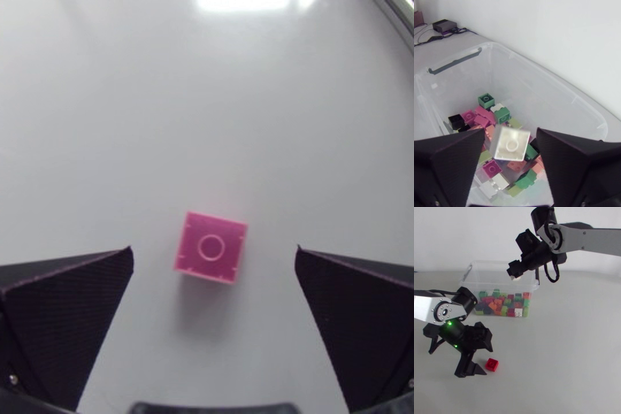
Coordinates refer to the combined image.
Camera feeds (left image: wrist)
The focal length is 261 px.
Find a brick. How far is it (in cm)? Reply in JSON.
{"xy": [212, 244], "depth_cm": 13.1}
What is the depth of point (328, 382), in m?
0.120
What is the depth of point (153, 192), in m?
0.159
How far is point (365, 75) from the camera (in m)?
0.177
